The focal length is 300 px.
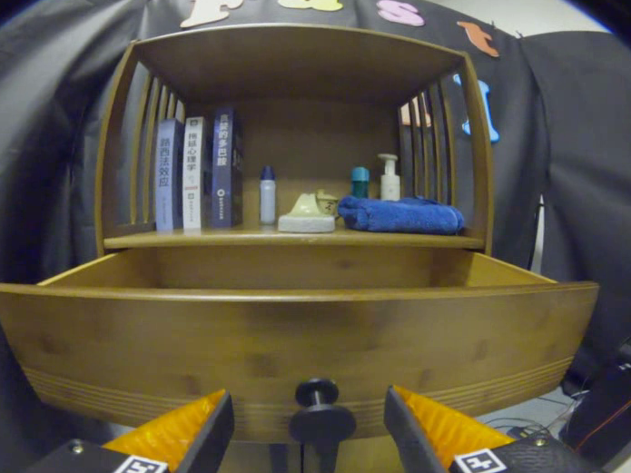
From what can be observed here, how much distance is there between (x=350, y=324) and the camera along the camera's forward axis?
0.147 metres

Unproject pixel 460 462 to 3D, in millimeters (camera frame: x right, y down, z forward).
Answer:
(46, 75, 55)

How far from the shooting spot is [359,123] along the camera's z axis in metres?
0.711

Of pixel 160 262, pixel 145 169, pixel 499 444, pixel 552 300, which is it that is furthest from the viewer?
pixel 145 169

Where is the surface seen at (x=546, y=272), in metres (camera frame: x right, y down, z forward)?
(0.948, 0.119, 0.945)

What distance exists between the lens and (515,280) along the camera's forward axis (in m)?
0.268

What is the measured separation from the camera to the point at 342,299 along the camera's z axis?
0.480 feet

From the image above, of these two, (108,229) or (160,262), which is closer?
(108,229)

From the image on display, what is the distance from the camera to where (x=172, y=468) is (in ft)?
0.189

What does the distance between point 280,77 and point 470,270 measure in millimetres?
545

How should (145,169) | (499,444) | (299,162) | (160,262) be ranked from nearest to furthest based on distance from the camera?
(499,444), (160,262), (145,169), (299,162)

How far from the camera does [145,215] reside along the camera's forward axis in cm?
47.7

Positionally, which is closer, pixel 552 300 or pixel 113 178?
pixel 552 300

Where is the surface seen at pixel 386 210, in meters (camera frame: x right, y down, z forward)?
(0.105, -0.047, 0.437)

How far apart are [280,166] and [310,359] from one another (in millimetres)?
616

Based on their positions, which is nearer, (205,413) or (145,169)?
(205,413)

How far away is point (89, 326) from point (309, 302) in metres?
0.138

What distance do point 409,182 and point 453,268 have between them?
13.57 inches

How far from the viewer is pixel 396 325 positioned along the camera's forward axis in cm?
15.0

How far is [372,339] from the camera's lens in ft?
0.488

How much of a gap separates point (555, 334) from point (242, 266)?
1.265 ft

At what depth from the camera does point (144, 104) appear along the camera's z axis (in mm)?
410

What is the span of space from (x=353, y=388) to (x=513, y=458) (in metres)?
0.112
